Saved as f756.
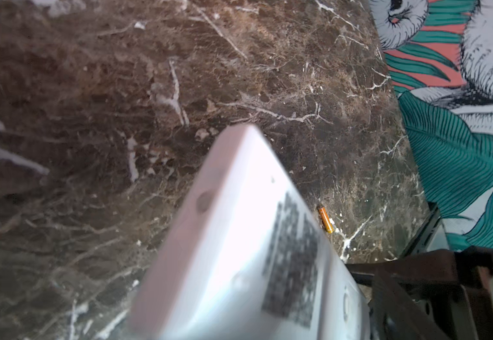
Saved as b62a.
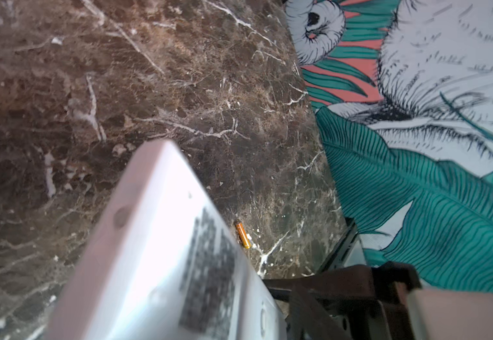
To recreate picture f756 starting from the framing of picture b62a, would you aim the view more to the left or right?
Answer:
Left.
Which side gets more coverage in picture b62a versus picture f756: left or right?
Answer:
Right.
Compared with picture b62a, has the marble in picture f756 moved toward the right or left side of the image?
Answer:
Right.
